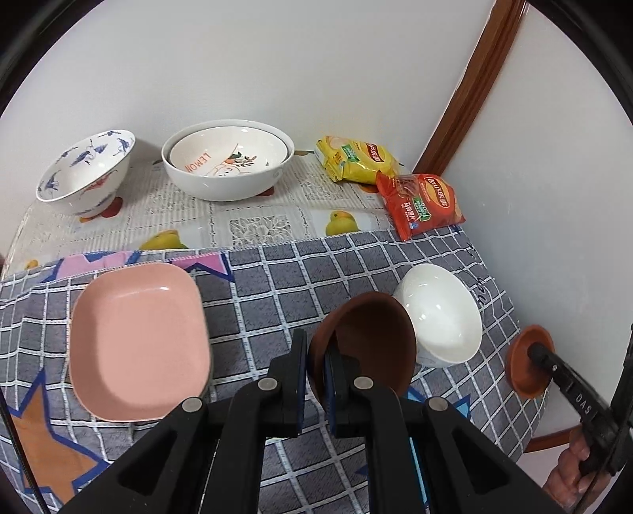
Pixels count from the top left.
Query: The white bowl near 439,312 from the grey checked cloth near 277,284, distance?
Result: 7.9 inches
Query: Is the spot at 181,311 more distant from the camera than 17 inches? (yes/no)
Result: No
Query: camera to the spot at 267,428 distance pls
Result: 2.4 inches
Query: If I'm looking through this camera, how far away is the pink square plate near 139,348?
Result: 6.9 inches
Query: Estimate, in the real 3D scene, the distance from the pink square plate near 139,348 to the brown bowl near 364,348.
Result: 7.7 inches
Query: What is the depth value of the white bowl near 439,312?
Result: 10.7 inches
